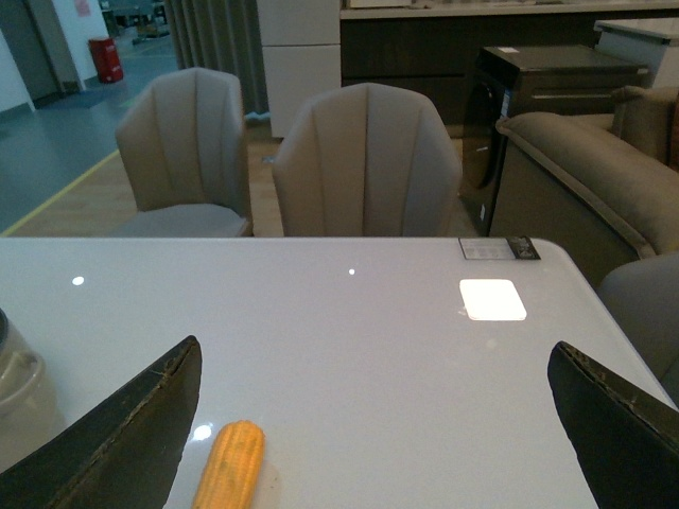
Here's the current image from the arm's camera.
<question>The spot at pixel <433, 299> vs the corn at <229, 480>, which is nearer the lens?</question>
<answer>The closer one is the corn at <229, 480>.</answer>
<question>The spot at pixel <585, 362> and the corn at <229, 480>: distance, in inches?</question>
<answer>It comes to 14.2 in.</answer>
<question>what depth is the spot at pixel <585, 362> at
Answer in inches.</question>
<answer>It's 3.5 in away.</answer>
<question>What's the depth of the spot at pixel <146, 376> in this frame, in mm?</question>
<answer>It's 82 mm away.</answer>
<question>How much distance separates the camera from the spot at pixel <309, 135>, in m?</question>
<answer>0.993 m.</answer>
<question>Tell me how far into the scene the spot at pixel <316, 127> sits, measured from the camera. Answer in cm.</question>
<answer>I'd estimate 99.9 cm.</answer>
